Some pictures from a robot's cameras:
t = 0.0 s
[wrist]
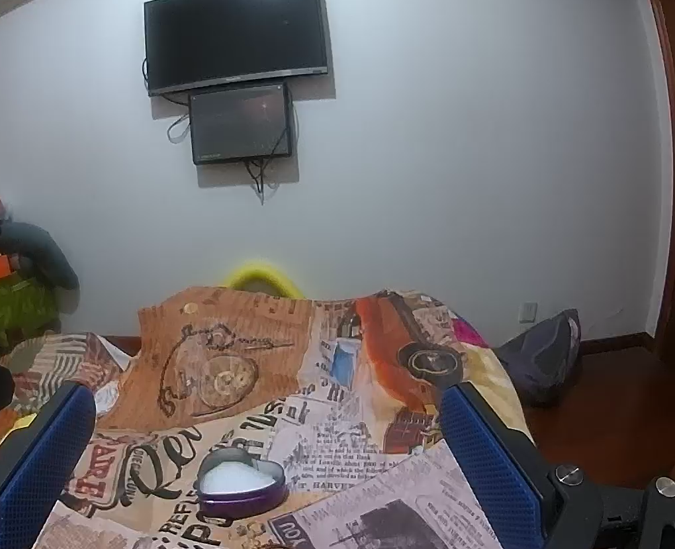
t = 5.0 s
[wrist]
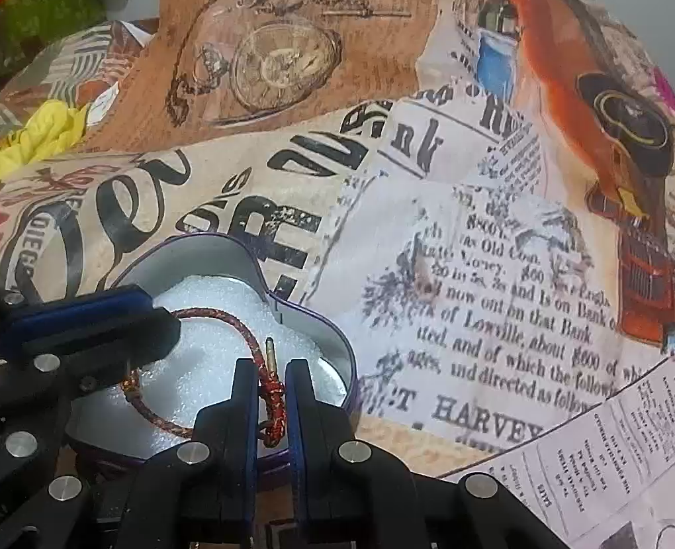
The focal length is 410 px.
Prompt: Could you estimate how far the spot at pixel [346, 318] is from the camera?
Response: 17.4 cm.

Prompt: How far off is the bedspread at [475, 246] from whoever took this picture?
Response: 18.9 cm.

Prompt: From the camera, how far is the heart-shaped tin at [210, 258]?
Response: 16.3 cm.

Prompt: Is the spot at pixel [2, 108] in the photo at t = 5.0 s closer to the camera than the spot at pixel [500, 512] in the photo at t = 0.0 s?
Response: No.

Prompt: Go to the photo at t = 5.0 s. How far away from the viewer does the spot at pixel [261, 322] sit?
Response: 14.9 cm.

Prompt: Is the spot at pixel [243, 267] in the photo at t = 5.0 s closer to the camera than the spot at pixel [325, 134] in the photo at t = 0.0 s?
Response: Yes.

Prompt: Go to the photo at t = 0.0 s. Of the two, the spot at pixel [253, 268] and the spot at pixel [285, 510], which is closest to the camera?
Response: The spot at pixel [285, 510].

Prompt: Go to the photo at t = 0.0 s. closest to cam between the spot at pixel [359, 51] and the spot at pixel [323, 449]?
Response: The spot at pixel [323, 449].

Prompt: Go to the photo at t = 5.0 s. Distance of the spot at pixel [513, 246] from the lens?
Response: 18.8 cm.

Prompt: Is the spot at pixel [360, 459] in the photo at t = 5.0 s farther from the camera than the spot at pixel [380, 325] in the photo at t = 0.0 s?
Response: No.

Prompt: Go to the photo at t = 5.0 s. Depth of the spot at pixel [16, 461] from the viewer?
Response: 5.4 cm.

